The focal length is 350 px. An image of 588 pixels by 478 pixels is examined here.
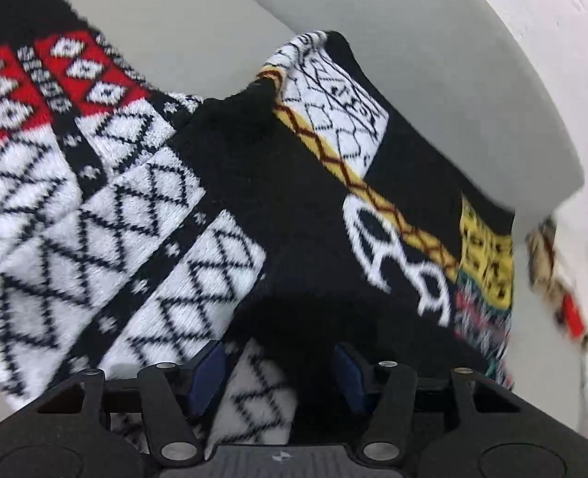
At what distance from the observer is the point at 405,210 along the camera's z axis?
33.6 cm

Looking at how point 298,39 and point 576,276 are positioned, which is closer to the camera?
point 298,39

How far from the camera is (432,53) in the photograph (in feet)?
1.29

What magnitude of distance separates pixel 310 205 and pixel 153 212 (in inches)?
5.11

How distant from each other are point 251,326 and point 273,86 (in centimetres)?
18.5

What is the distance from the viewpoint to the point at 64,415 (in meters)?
0.06

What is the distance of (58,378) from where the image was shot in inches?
3.81

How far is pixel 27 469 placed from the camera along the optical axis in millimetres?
40

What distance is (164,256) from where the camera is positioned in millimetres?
152

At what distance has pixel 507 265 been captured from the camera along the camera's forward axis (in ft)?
1.42

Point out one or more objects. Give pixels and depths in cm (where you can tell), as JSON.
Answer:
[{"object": "patterned sweater", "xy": [233, 200], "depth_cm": 19.6}, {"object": "red sleeve", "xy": [2, 80]}]

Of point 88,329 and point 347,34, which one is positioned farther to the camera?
point 347,34

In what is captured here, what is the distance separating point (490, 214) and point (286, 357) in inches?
16.88

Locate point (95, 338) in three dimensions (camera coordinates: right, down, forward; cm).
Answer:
(-7.7, 3.7, 11.6)

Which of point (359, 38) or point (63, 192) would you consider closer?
point (63, 192)

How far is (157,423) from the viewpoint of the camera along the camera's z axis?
0.217 ft

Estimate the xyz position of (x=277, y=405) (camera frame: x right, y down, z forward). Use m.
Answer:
(-0.008, 0.083, 0.161)

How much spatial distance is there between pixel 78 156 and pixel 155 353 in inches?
3.70
